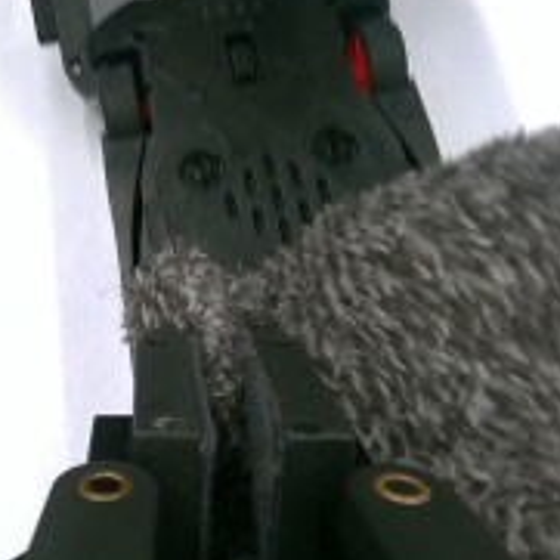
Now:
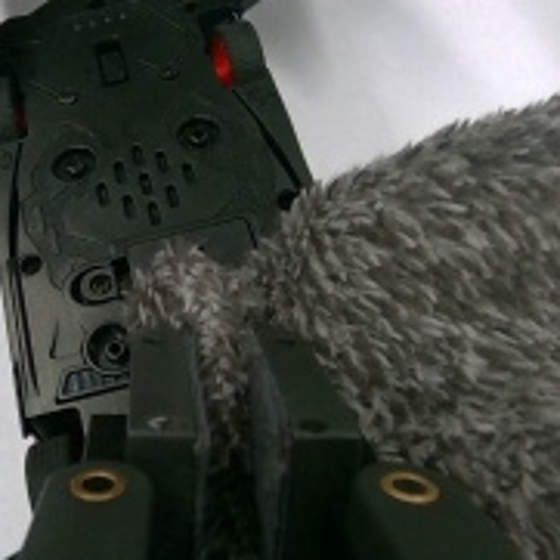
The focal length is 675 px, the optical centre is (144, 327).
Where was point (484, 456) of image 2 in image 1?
out of view
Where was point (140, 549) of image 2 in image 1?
on the gripper
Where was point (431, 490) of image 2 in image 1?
on the gripper
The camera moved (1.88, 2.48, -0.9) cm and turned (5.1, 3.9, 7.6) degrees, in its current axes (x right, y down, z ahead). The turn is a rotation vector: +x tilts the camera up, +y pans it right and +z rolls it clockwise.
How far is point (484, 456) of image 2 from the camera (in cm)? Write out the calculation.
Same point in image 1: out of view, so can't triangulate
Depth ≈ 9.3 cm
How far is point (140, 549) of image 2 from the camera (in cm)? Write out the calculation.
Same point in image 1: it moves with the camera, so can't triangulate
Depth ≈ 5.9 cm
